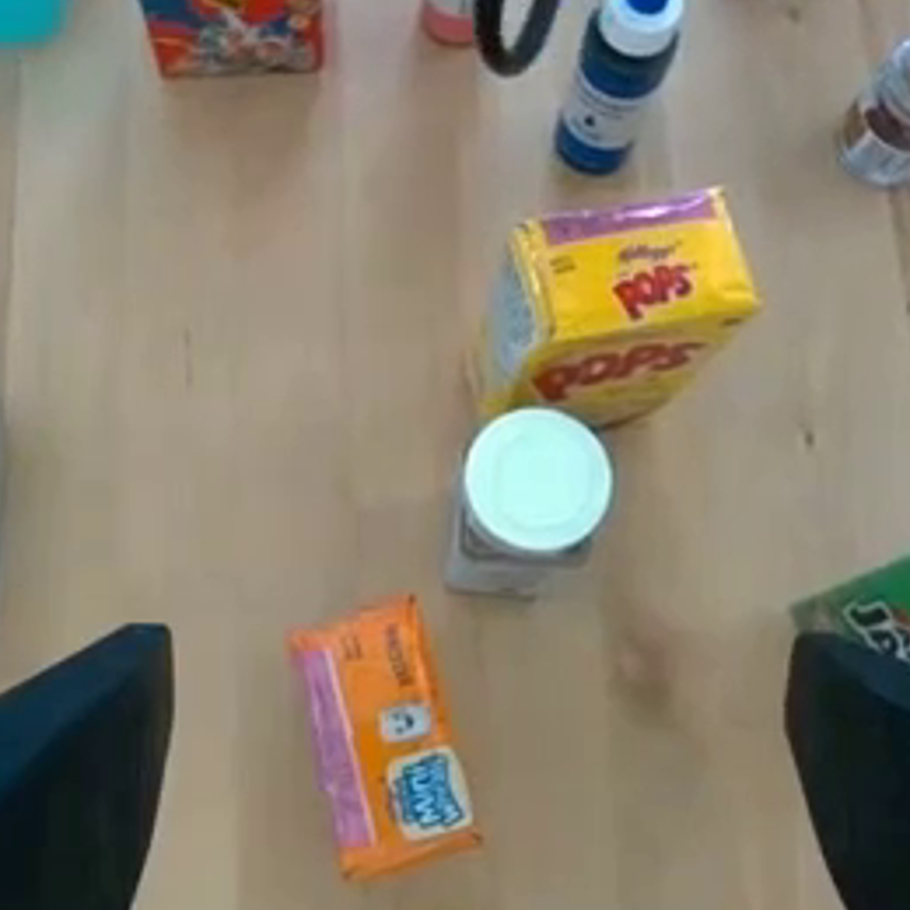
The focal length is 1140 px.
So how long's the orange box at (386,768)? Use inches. Roughly 2.6 inches.
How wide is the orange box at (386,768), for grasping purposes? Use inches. Roughly 1.4 inches.
